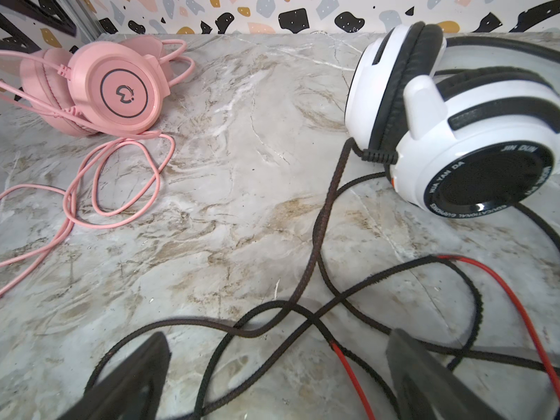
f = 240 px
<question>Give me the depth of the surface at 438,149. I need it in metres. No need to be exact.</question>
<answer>0.14</answer>
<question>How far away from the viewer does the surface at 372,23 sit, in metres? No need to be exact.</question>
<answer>0.39</answer>
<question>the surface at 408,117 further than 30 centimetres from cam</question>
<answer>No.</answer>
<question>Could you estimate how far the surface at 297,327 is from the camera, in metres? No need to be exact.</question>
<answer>0.18</answer>
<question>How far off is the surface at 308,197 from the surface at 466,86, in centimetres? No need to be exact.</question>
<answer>14</answer>
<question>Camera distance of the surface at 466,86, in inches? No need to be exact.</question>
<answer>5</answer>
